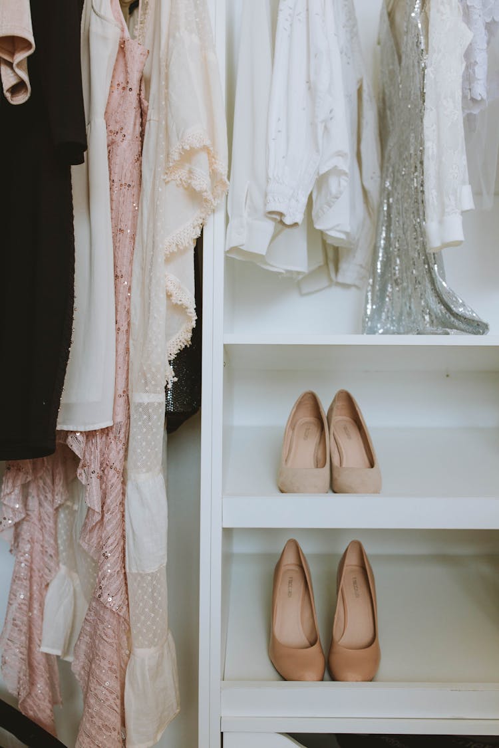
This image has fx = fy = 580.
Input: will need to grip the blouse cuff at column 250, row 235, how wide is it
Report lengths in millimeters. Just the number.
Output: 64
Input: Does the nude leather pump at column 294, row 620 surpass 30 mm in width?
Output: Yep
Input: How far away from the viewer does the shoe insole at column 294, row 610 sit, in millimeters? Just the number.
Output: 893
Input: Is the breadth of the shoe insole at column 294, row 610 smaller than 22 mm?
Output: Nope
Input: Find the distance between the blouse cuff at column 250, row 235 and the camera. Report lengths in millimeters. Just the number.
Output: 800
